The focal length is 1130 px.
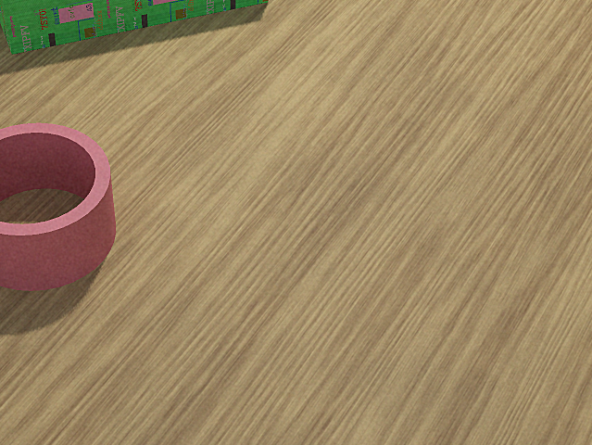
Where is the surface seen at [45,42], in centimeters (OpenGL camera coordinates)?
(-17.9, 12.9, -81.0)

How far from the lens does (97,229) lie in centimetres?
65.6

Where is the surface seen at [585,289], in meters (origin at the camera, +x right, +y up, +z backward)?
(0.174, -0.040, -0.681)

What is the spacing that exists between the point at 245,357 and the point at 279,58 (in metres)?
0.268

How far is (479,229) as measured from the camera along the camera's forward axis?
0.711 metres

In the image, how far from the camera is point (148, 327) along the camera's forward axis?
25.40 inches

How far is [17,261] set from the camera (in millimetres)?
641

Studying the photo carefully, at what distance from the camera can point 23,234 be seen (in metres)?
0.625

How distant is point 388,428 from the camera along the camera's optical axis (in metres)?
0.607

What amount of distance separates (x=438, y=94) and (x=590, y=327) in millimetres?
217

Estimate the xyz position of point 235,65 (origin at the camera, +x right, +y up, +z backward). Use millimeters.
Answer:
(-43, 112, -810)

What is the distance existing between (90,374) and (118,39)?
298mm

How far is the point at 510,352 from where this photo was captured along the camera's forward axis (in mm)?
646

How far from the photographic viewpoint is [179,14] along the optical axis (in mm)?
838

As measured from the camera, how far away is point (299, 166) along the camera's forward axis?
0.742 meters
